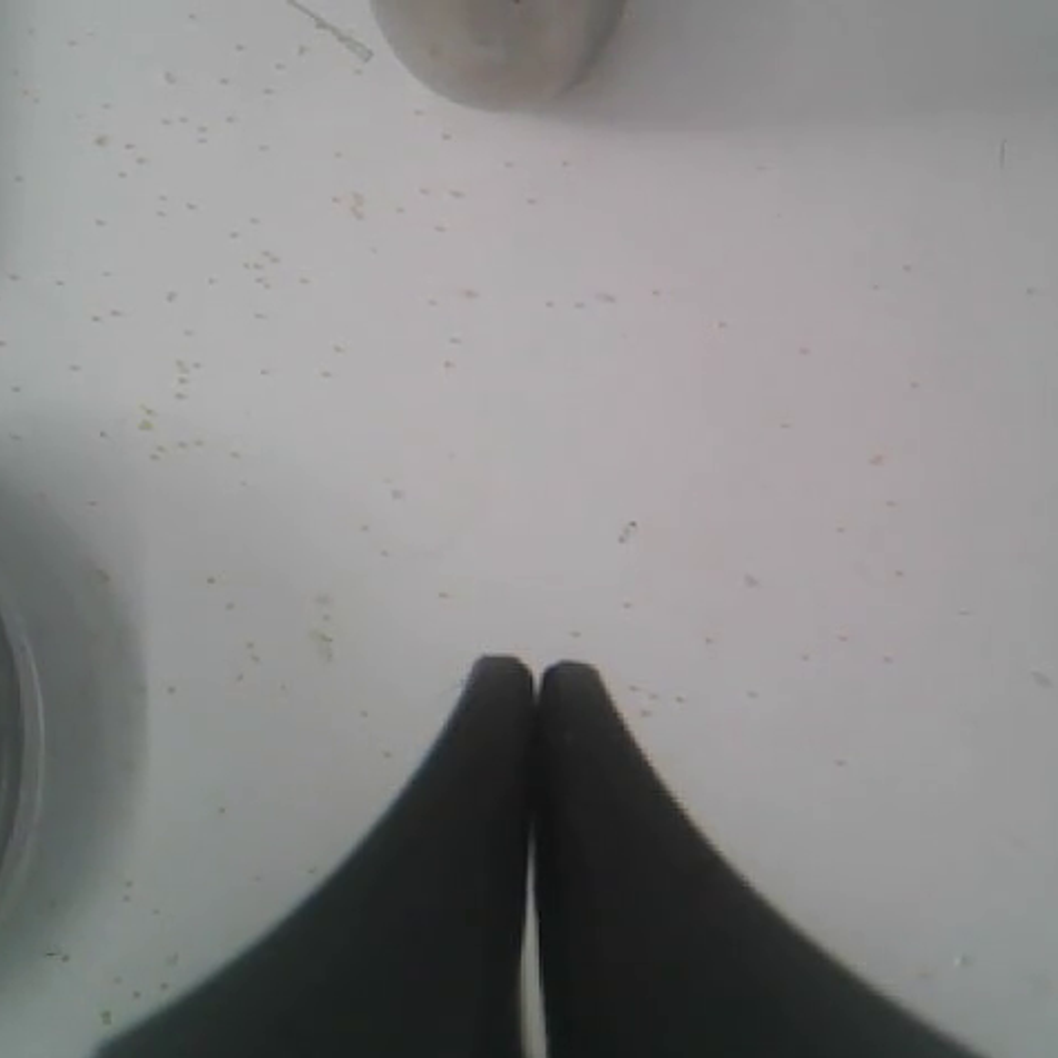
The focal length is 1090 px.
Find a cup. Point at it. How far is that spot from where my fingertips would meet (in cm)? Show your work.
Where the fingertips would meet: pixel (538, 781), depth ≈ 12.0 cm
Cup: pixel (497, 45), depth ≈ 30.5 cm
Ahead = object depth - fingertip depth = 30.5 - 12.0 = 18.5 cm
Right of the fingertips ≈ -1.2 cm
Down from the fingertips ≈ -15.5 cm
Straight-line distance = √(ahead² + right² + down²) = √(18.5² + (-1.2)² + (-15.5)²) = 24.2 cm
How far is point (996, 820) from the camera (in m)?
0.31
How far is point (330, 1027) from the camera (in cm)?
6.1
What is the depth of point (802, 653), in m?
0.32
